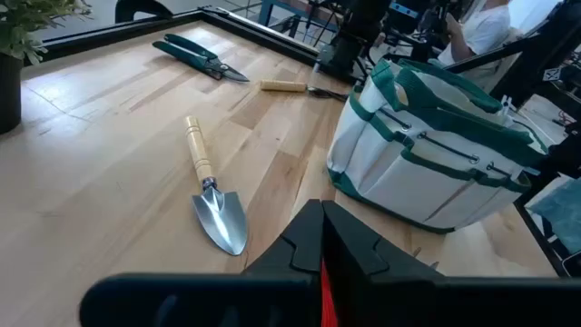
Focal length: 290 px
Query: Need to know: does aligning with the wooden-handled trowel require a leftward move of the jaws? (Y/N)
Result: Y
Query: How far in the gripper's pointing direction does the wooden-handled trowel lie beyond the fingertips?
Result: 14.7 cm
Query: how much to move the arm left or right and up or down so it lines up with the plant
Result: Left by 19.4 cm and up by 8.5 cm
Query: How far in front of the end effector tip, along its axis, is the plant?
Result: 12.8 cm
